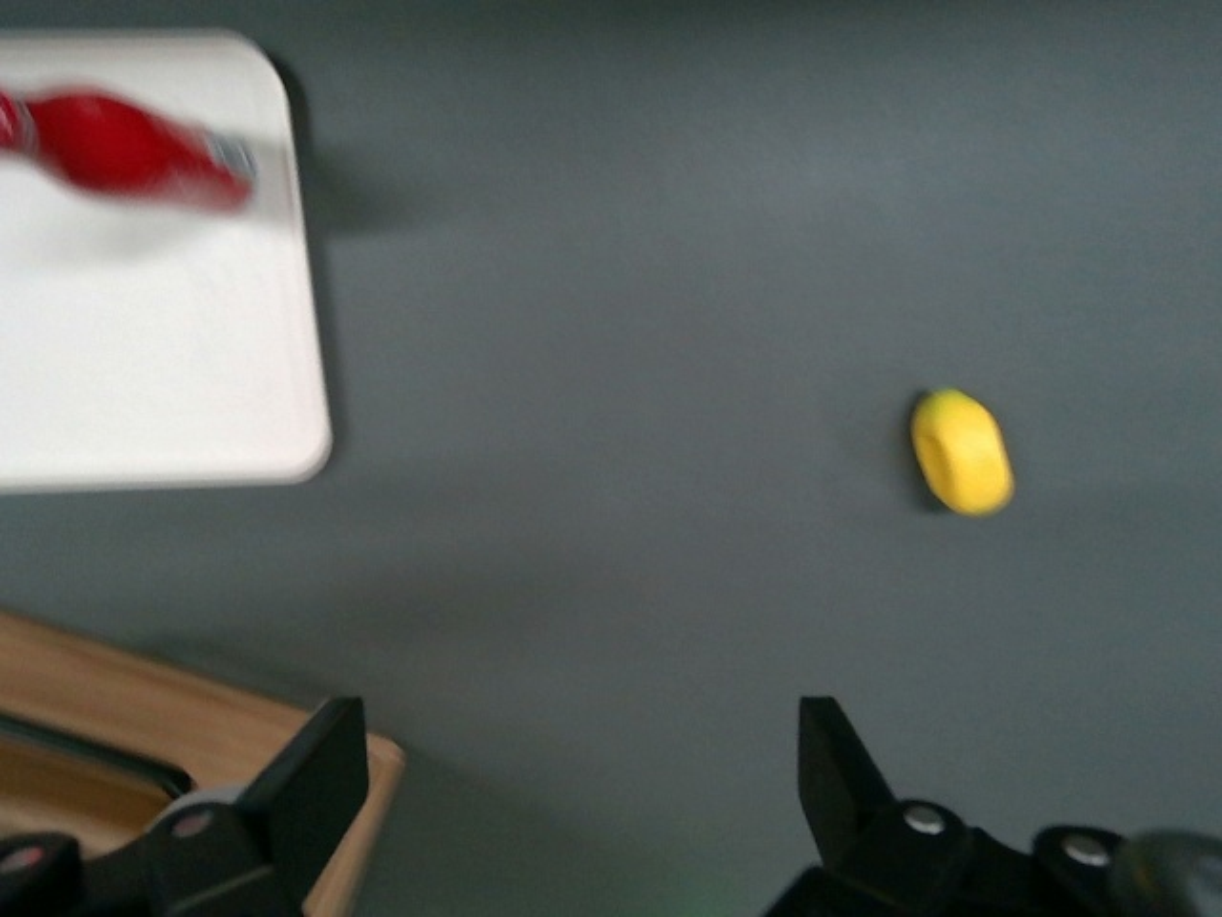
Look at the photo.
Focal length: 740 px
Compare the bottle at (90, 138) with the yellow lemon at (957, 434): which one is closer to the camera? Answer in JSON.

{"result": "bottle"}

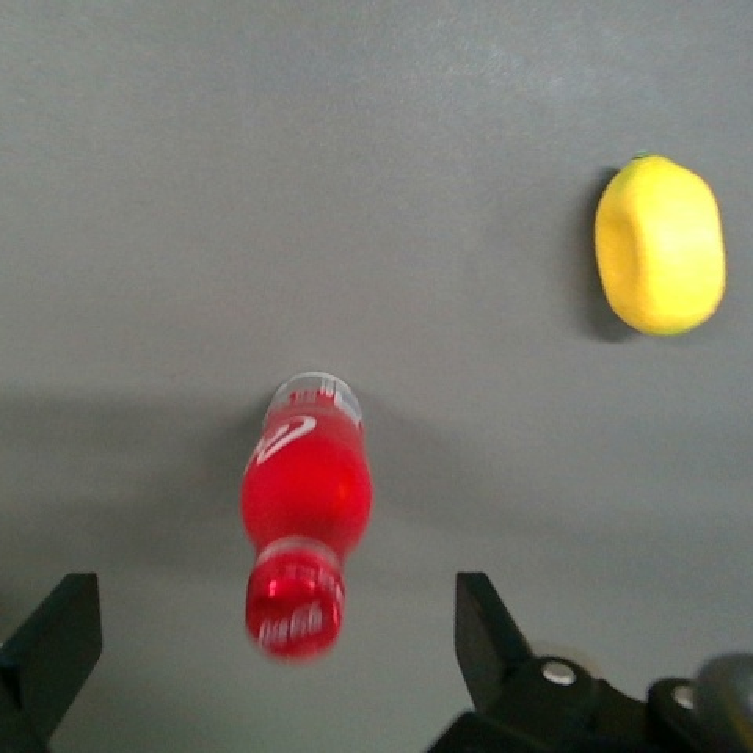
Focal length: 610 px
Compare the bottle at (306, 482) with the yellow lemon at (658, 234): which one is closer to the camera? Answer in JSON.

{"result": "bottle"}

